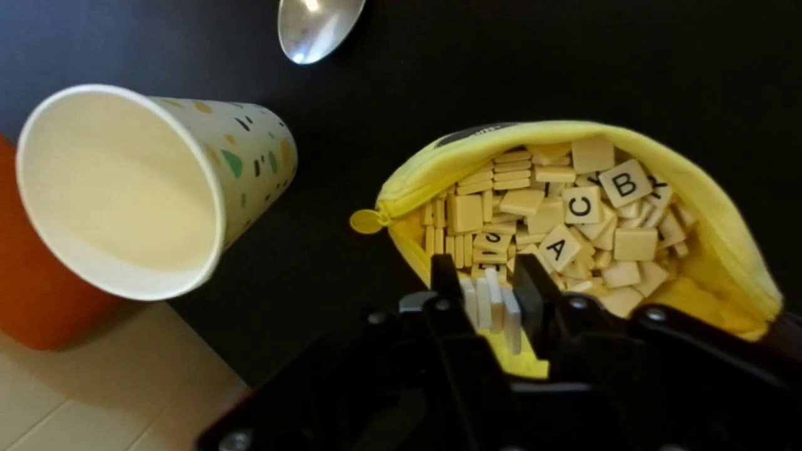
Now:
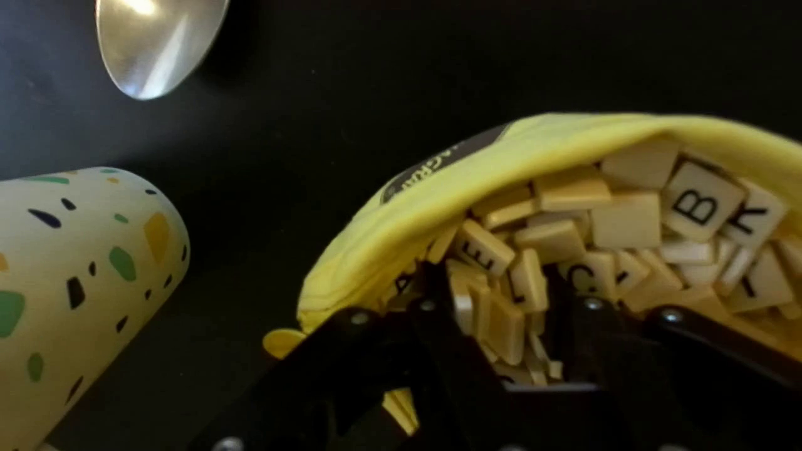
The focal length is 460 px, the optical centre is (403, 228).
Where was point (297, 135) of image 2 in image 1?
[383, 101]
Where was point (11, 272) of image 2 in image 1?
[237, 147]
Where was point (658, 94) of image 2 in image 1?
[617, 107]
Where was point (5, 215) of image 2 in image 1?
[227, 118]
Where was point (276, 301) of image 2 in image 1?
[346, 212]
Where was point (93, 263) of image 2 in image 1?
[262, 155]
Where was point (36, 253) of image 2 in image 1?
[243, 141]
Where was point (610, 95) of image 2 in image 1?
[587, 104]
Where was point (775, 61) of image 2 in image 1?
[691, 97]
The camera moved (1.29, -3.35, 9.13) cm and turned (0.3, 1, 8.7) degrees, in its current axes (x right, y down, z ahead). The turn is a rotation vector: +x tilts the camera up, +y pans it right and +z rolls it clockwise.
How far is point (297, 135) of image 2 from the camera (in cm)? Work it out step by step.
Match in image 1: (383, 101)
Lens distortion: small
Without the rotation = (383, 101) rotated by (-0.3, -1, -8.7) degrees = (356, 109)
Parallax in x = 356 - 297 = 59 px
Pixels from centre = 356 - 403 = -47 px
Depth = (focal length × move right - pixels from centre × move ahead) / parallax = (460 × 1.29 - (-47) × 9.13) / 59 = (593.4 - (-429.11)) / 59 = 1022.51 / 59 = 17.3 cm
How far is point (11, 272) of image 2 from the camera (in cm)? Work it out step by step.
Match in image 1: (237, 147)
Lens distortion: small
Without the rotation = (237, 147) rotated by (-0.3, -1, -8.7) degrees = (218, 176)
Parallax in x = 218 - 11 = 207 px
Pixels from centre = 218 - 403 = -185 px
Depth = (focal length × move right - pixels from centre × move ahead) / parallax = (460 × 1.29 - (-185) × 9.13) / 207 = (593.4 - (-1689.05)) / 207 = 2282.45 / 207 = 11.0 cm
